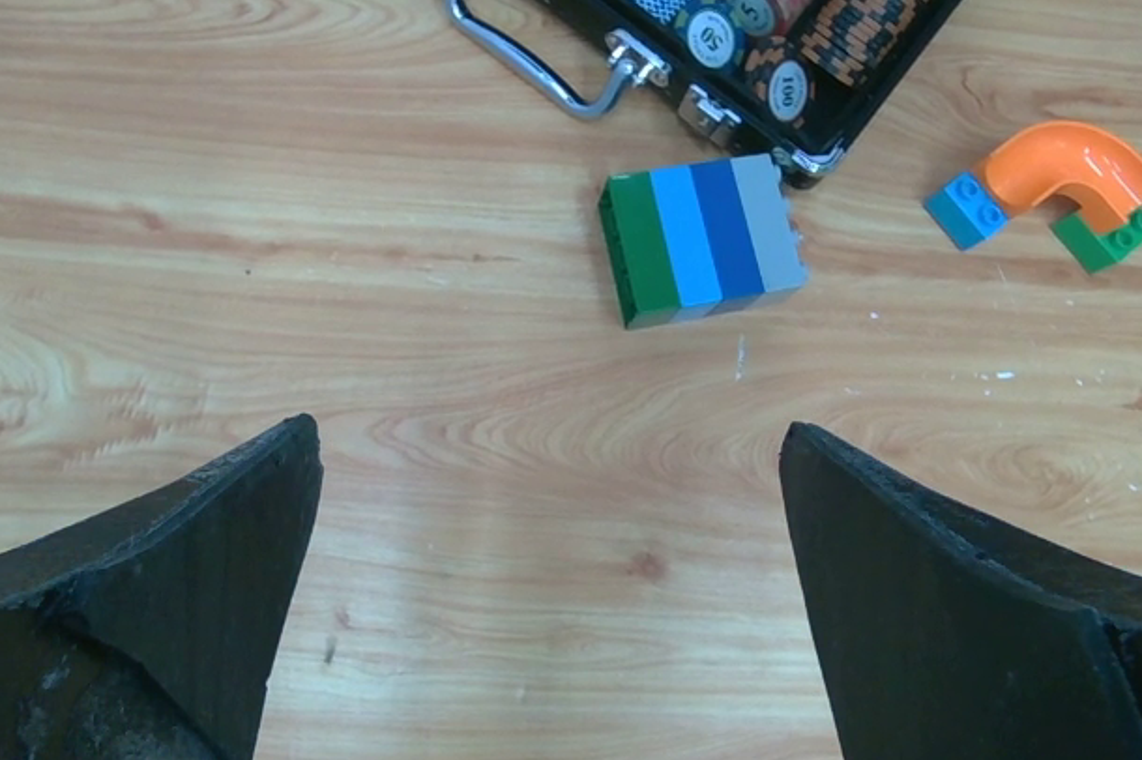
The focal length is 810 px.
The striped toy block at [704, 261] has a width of 80 millimetres.
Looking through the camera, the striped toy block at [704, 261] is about 353 millimetres away.
